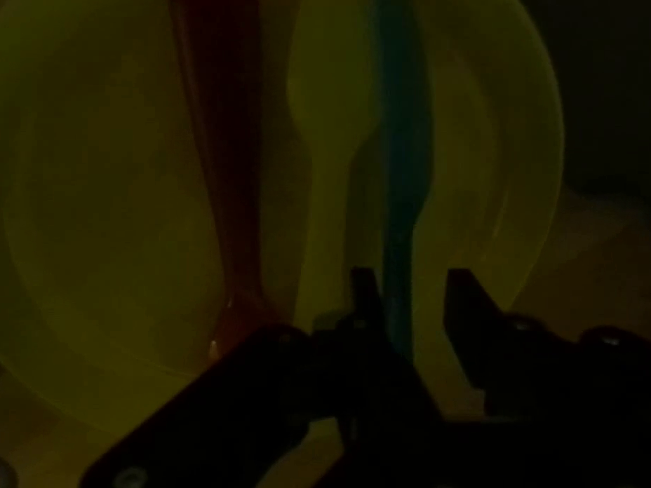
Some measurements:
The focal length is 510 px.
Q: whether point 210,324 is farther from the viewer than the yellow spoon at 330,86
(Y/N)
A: Y
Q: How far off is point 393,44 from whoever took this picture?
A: About 14.8 cm
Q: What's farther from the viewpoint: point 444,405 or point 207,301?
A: Point 444,405
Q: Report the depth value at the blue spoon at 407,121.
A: About 16.1 cm
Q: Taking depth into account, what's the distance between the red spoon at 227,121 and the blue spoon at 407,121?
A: About 5.6 cm
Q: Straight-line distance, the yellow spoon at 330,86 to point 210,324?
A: About 9.5 cm
